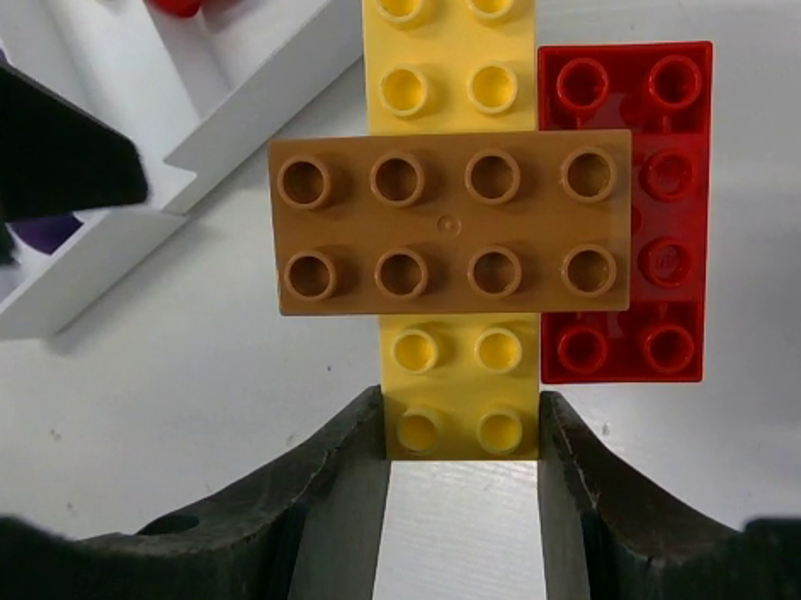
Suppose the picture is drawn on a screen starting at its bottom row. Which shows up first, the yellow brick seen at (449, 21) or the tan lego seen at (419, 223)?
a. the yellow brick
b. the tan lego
b.

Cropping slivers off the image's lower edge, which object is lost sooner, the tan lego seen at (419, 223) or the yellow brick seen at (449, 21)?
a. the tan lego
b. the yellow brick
a.

